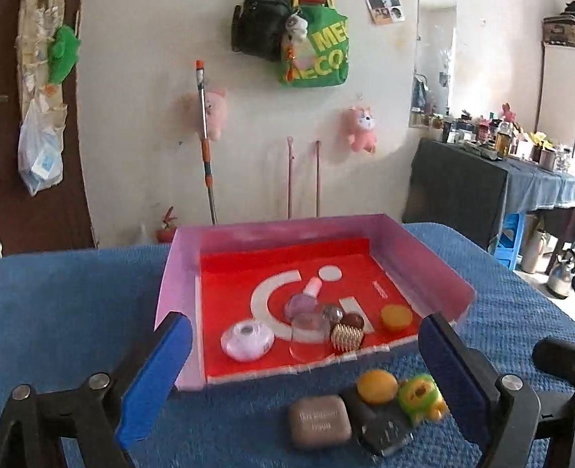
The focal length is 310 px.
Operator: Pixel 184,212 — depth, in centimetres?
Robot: 149.8 cm
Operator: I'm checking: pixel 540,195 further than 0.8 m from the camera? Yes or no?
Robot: yes
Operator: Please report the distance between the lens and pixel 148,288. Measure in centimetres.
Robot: 38.6 cm
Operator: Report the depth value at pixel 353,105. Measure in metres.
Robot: 1.453 m
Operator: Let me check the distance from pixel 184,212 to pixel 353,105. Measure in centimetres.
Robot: 100.6 cm
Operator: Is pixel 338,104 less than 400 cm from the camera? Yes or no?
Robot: yes
